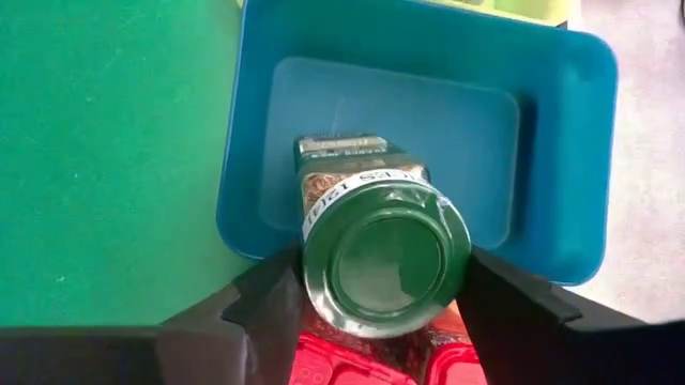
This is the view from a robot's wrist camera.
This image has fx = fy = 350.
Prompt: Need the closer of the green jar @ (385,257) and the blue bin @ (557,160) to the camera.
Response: the green jar

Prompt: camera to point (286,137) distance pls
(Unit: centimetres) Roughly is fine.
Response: approx. 21 centimeters

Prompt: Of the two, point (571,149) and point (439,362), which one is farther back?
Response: point (571,149)

